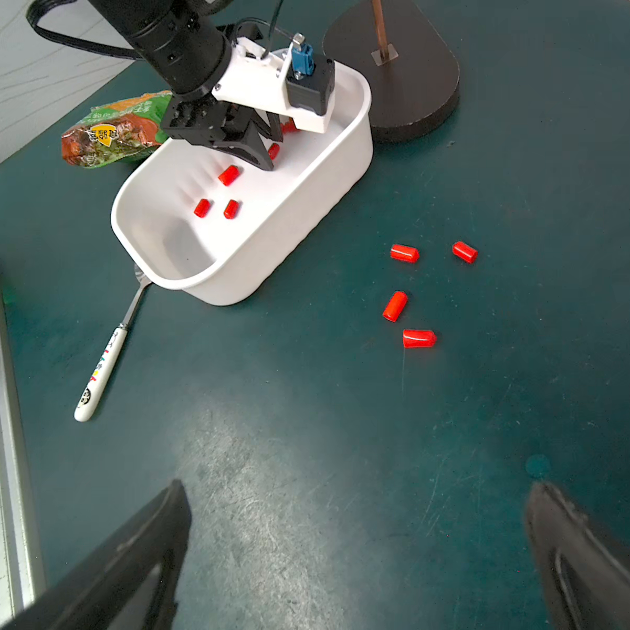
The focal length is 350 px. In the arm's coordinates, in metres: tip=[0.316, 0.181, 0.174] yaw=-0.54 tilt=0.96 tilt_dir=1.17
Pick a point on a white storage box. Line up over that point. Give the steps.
White storage box: at (310, 178)
Where the gripper would land: (401, 509)
Error right in the image: about -0.055 m
Error up in the image: about 0.222 m
Image right, in the arm's axes = (cos(yaw), sin(yaw)) = (cos(-0.54), sin(-0.54)) = (0.858, -0.514)
Image up, in the arm's axes = (-sin(yaw), cos(yaw)) = (0.514, 0.858)
Move = error right * image right + error up * image up = -0.055 * (0.858, -0.514) + 0.222 * (0.514, 0.858) = (0.067, 0.219) m
New position = tip + move = (0.316, 0.181) + (0.067, 0.219) = (0.383, 0.400) m
Length of the move = sqrt(0.067^2 + 0.219^2) = 0.229 m
Already lined up (within 0.02 m)? 0.229 >= 0.02, so no
